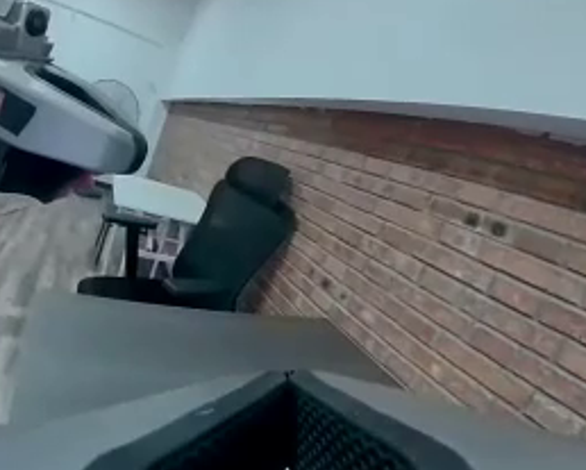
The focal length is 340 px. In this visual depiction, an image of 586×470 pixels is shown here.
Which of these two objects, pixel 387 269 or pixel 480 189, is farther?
pixel 387 269

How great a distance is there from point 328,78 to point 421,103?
43.5cm

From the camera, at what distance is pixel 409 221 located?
2.885 ft

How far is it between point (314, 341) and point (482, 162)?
0.61 metres

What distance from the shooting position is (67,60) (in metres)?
3.18

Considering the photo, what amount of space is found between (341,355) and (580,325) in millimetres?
546

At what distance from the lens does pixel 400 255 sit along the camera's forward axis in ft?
2.91

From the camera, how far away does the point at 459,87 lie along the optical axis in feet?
2.19

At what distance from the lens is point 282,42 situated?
1424mm

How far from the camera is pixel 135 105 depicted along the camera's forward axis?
11.961 feet

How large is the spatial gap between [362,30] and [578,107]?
733 mm

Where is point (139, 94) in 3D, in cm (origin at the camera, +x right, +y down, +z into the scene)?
(-181.3, -163.7, 364.6)

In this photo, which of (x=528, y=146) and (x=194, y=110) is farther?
(x=194, y=110)

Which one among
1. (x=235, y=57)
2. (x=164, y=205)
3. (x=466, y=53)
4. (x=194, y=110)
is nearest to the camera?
(x=466, y=53)

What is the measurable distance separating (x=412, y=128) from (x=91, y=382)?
3.138 feet

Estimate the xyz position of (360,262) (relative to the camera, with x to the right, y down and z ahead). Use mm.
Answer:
(197, 81, 999)

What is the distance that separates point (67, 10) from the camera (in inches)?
117.96

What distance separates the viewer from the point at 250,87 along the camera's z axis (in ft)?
5.27

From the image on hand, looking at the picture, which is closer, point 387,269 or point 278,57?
point 387,269

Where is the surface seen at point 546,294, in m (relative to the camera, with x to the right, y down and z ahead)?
(0.491, 0.122, 0.578)

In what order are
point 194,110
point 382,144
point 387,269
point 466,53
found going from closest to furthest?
point 466,53 → point 387,269 → point 382,144 → point 194,110

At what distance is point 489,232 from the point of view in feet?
2.29

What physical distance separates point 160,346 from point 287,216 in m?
0.78
